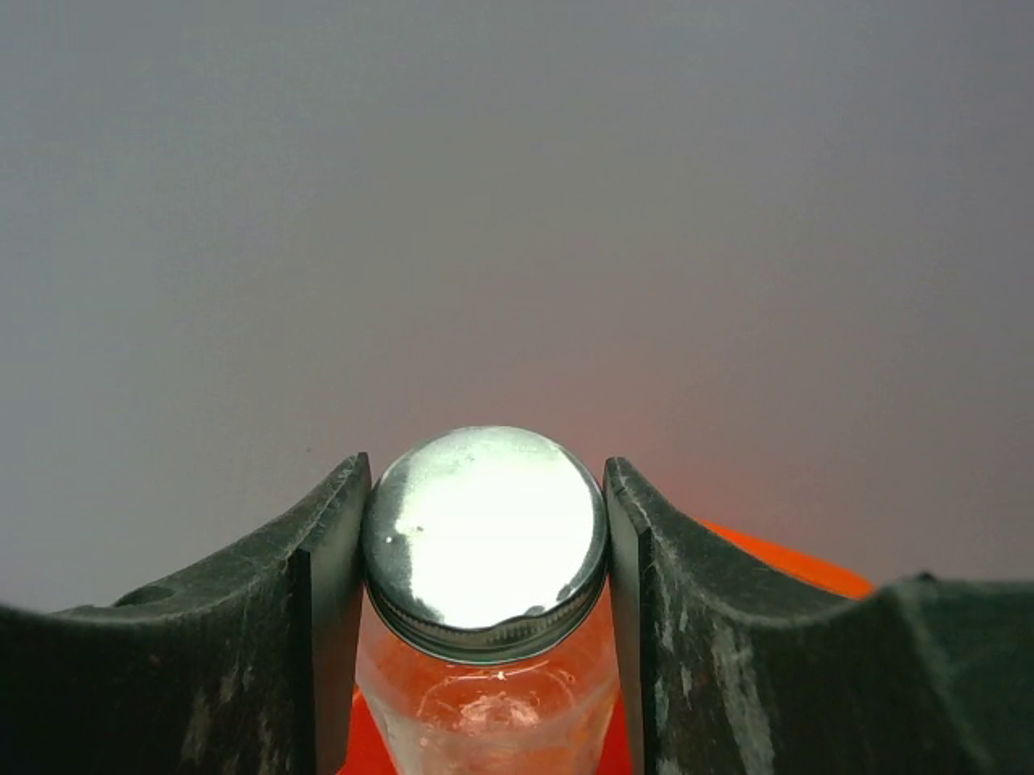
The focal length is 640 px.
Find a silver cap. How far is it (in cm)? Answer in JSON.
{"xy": [487, 520], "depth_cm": 13.0}
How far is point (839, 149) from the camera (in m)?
0.45
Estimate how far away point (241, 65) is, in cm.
43.3
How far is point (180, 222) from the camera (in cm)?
47.3
